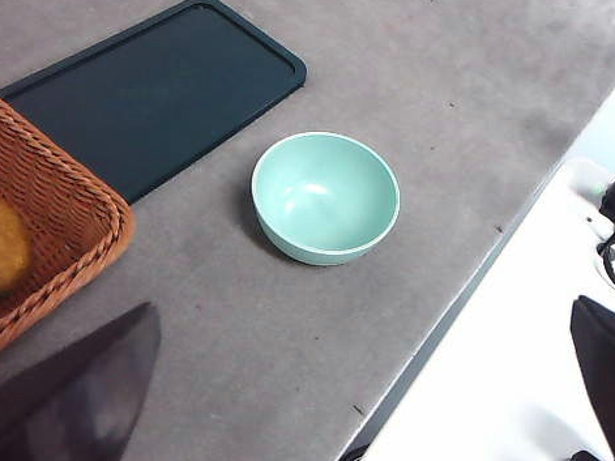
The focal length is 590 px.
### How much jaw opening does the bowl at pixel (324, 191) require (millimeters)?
120 mm

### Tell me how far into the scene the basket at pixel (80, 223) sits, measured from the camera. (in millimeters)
433 mm

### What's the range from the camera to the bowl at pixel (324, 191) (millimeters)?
523 mm

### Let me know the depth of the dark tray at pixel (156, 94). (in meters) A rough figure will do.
0.56 m

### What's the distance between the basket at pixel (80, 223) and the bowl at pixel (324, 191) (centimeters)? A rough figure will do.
19 cm

